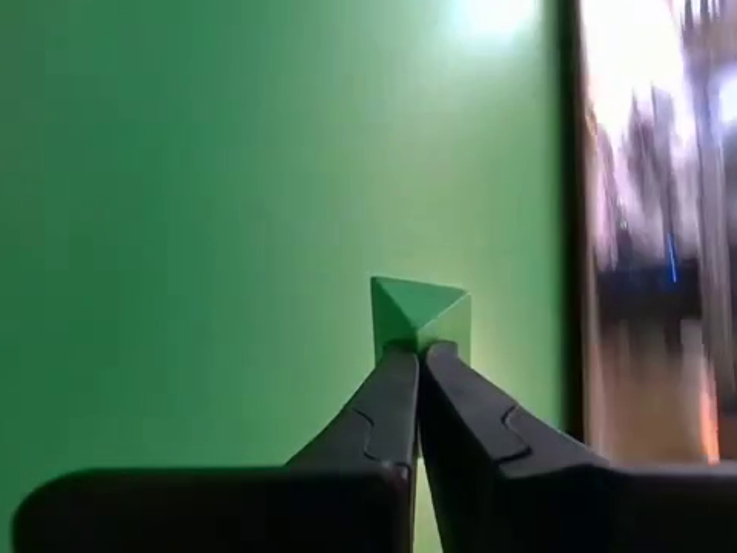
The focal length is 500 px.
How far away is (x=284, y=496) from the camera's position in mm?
36

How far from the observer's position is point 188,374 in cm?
19.2

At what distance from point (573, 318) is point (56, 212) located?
16.17 inches

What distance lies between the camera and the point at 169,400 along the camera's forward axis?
18.7cm

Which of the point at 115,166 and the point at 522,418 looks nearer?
the point at 522,418

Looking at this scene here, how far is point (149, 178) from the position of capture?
18.7 centimetres

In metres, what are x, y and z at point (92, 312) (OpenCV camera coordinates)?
(-0.094, 0.012, 0.170)

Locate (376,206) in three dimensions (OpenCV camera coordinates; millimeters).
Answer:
(5, -38, 275)

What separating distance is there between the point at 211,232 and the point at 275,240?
3.2 cm

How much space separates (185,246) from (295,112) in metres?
0.088

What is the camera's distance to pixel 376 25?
0.285 meters

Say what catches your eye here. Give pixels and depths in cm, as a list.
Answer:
- small green block (419, 312): 10.5 cm

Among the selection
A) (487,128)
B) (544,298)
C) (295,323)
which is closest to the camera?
(295,323)

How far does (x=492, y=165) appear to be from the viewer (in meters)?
0.366

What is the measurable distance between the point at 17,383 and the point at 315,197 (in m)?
0.142

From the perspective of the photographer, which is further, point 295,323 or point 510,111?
point 510,111

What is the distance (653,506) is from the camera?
36 mm

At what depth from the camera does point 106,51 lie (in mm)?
179
